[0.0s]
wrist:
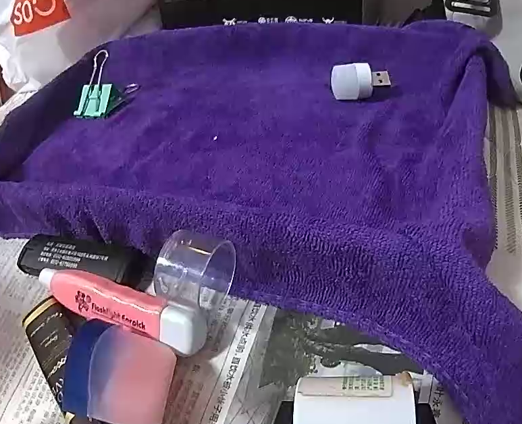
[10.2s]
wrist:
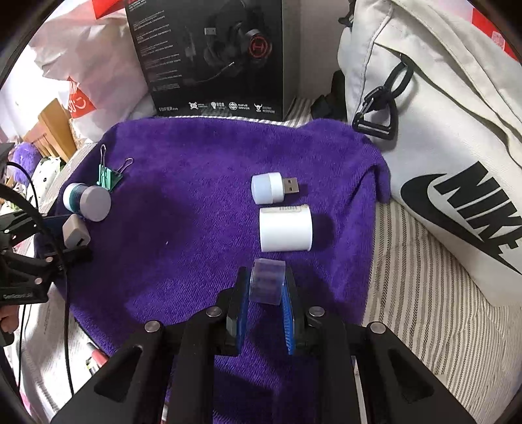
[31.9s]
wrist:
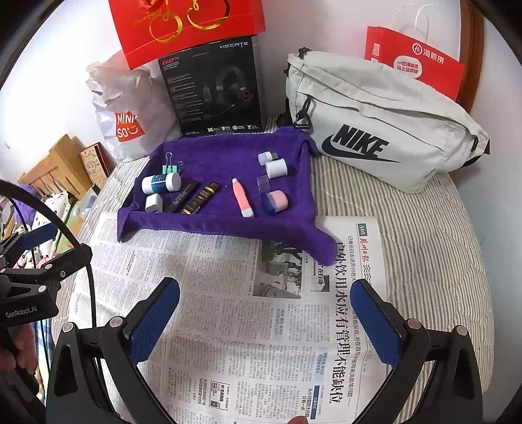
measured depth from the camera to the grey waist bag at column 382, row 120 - 25.0 cm
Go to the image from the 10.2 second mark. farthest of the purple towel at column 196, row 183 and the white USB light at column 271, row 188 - the purple towel
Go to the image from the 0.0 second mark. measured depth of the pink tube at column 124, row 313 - 14.6 cm
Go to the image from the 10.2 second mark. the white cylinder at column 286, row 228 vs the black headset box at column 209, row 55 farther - the black headset box
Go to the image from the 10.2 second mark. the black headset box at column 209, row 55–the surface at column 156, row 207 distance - 18.2 cm
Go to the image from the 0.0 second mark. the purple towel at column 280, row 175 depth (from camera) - 20.3 cm
